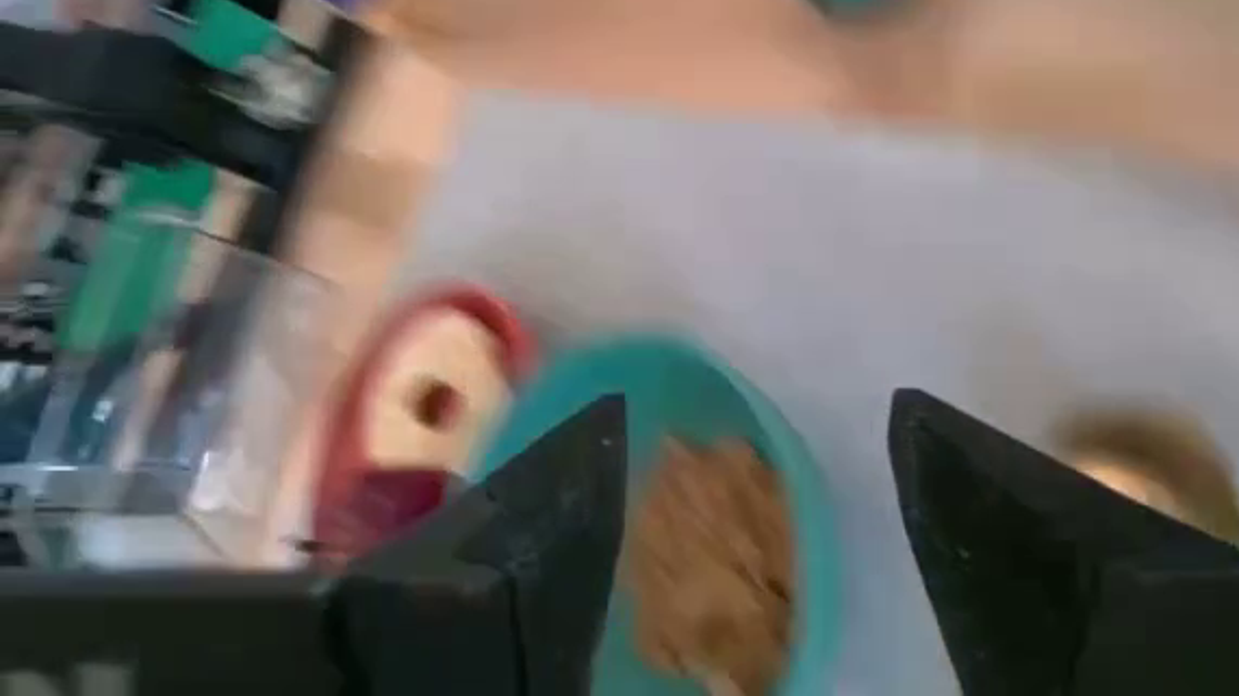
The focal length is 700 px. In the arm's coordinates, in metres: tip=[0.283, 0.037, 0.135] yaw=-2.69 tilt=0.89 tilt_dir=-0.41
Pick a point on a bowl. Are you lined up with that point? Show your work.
Bowl: pixel (717, 501)
Where the gripper would land if lowered vertically: (1014, 459)
Offset right in the picture ≈ -0.098 m
Offset up in the picture ≈ -0.012 m
Picture right, in the arm's axes = (cos(yaw), sin(yaw)) = (cos(-2.69), sin(-2.69)) = (-0.900, -0.436)
Picture up, in the arm's axes = (-sin(yaw), cos(yaw)) = (0.436, -0.900)
Move = offset right × picture right + offset up × picture up = -0.098 × (-0.900, -0.436) + (-0.012) × (0.436, -0.900) = (0.083, 0.054) m
Goal = tip + move = (0.283, 0.037) + (0.083, 0.054) = (0.366, 0.091) m
Length of the move = √(0.083² + 0.054²) = 0.099 m
Lined up (within 0.02 m)? 0.099 ≥ 0.02, so no
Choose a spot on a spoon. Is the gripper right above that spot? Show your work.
Spoon: pixel (1148, 458)
Where the gripper would land if lowered vertically: (1014, 459)
Offset right in the picture ≈ 0.035 m
Offset up in the picture ≈ 0.000 m
Picture right, in the arm's axes = (cos(yaw), sin(yaw)) = (cos(-2.69), sin(-2.69)) = (-0.900, -0.436)
Picture up, in the arm's axes = (-sin(yaw), cos(yaw)) = (0.436, -0.900)
Move = offset right × picture right + offset up × picture up = 0.035 × (-0.900, -0.436) + 0.000 × (0.436, -0.900) = (-0.032, -0.015) m
Goal = tip + move = (0.283, 0.037) + (-0.032, -0.015) = (0.251, 0.022) m
Length of the move = √((-0.032)² + (-0.015)²) = 0.035 m
Lined up (within 0.02 m)? 0.035 ≥ 0.02, so no
